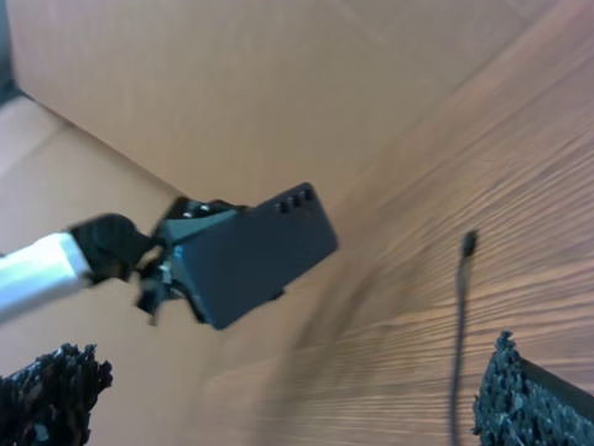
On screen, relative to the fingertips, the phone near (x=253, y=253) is higher.
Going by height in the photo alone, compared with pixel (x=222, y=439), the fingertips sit higher.
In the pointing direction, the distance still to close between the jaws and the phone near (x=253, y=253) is 229 mm.
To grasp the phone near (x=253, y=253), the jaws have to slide left.
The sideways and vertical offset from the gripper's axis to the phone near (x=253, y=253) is 35 mm left and 96 mm down.
